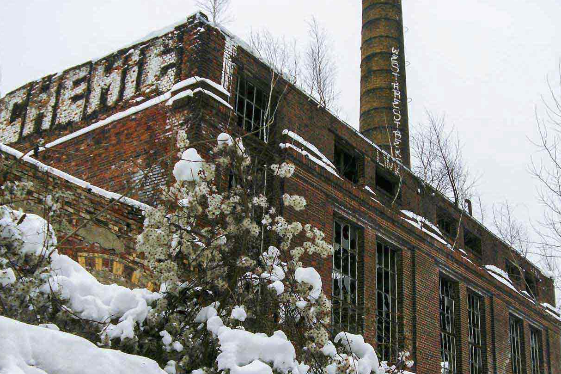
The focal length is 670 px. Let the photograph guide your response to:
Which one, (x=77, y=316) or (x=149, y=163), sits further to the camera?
(x=149, y=163)

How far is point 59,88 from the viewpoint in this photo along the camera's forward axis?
14.7m

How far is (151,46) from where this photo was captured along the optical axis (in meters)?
13.3

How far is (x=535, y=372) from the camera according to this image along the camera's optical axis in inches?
817

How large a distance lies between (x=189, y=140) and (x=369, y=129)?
12817 mm

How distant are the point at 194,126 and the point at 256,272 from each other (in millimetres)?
5593

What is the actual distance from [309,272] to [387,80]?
18.5 metres

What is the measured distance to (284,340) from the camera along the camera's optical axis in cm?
516

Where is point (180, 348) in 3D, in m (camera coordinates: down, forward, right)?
(1.30, 5.39, -0.80)

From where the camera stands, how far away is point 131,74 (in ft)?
43.7

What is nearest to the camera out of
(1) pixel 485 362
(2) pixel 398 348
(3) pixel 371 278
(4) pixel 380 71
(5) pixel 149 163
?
(2) pixel 398 348

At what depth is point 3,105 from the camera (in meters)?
15.9

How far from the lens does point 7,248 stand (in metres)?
5.47

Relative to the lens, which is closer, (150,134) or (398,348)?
(398,348)

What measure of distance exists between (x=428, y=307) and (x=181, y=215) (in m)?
10.6

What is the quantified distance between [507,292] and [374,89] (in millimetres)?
8464

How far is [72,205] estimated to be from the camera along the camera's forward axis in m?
9.06

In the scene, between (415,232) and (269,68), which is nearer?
(269,68)

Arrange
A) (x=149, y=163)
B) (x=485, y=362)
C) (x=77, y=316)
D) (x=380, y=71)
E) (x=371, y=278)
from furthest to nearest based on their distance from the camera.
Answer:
(x=380, y=71) → (x=485, y=362) → (x=371, y=278) → (x=149, y=163) → (x=77, y=316)

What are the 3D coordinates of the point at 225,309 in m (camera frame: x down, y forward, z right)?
(1.11, 6.09, -0.50)

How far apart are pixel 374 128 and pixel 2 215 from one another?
18.8 meters

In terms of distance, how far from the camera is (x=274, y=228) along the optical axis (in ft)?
23.1

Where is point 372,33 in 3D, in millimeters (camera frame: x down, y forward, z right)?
(-5727, 25151, 3435)
